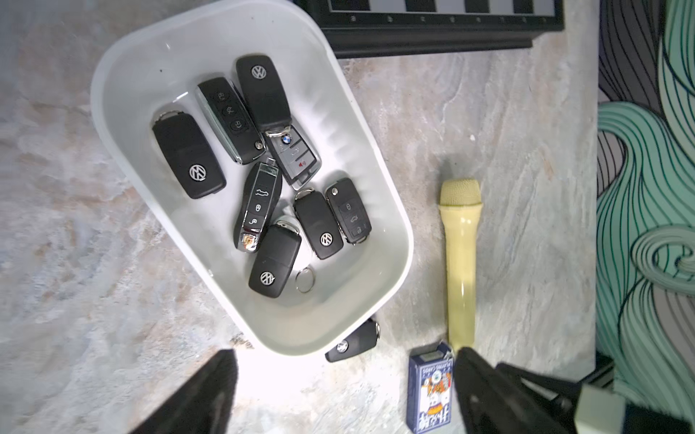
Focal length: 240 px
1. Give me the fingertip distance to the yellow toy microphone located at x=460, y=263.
About 25.1cm
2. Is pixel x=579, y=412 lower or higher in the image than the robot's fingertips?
Lower
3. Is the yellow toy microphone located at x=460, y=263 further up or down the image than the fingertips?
Up
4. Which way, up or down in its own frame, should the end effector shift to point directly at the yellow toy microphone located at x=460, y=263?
Down
